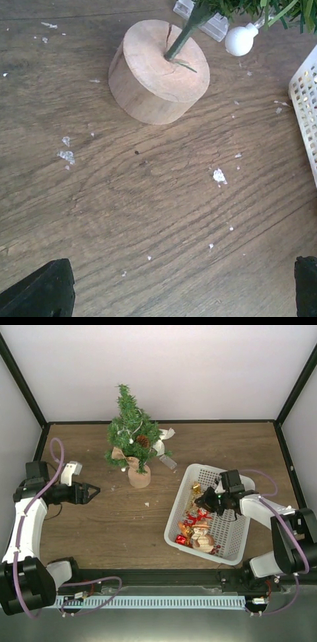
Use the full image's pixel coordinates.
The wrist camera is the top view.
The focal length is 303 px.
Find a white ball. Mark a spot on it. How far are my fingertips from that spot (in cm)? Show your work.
Where the fingertips would meet: pixel (183, 276), depth ≈ 9.5 cm
White ball: pixel (240, 40), depth ≈ 16.2 cm
Forward = object depth − fingertip depth = 16.2 − 9.5 = 6.7 cm
Right of the fingertips ≈ 3.1 cm
Down from the fingertips ≈ -10.3 cm
Straight-line distance = √(forward² + right² + down²) = √(6.7² + 3.1² + (-10.3)²) = 12.7 cm
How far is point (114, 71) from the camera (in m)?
0.291
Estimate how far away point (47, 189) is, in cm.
24.8
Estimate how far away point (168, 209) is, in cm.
29.6
